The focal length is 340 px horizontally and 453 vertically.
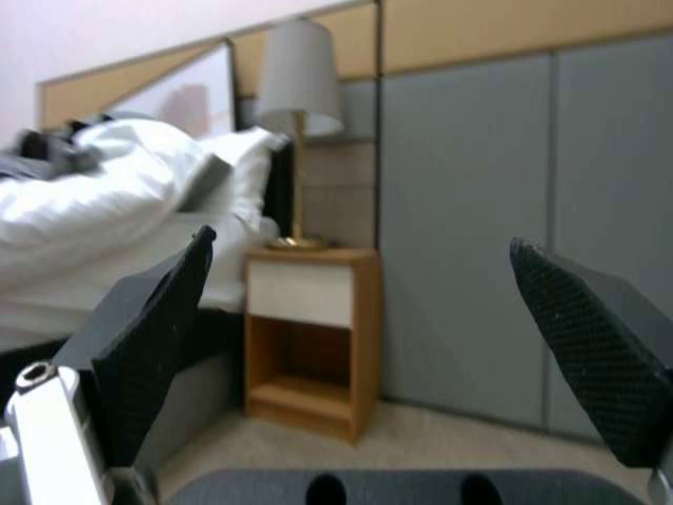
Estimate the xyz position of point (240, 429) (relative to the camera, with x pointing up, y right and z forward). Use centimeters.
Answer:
(-41.9, -30.5, 108.1)

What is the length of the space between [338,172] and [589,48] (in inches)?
33.42

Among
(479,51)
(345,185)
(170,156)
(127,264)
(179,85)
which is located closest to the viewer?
(127,264)

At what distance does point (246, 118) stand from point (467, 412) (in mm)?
1227

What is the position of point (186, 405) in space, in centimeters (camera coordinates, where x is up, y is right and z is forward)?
(-33.5, -44.4, 100.0)

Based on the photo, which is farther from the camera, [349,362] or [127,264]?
[349,362]

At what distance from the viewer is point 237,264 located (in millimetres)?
1118

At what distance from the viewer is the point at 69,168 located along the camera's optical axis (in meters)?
0.70

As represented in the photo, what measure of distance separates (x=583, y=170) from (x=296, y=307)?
3.042 ft

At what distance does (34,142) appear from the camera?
715 mm

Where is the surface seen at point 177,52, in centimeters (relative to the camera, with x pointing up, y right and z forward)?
(69.9, -74.0, 156.8)

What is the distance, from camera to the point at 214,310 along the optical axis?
3.619ft

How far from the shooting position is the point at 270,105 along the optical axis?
1.09 meters

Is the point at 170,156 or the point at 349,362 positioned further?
the point at 349,362

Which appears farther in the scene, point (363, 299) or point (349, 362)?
point (349, 362)

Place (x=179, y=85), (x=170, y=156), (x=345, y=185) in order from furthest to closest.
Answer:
(x=179, y=85) → (x=345, y=185) → (x=170, y=156)

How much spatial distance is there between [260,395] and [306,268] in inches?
15.00

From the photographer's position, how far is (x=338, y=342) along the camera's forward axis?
130.8cm

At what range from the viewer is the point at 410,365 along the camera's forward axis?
1.26 metres

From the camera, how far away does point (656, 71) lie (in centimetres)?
94.4

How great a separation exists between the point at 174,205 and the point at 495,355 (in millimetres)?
1052

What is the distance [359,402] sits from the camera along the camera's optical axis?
106.9 centimetres

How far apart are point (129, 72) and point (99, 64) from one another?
28.1 cm
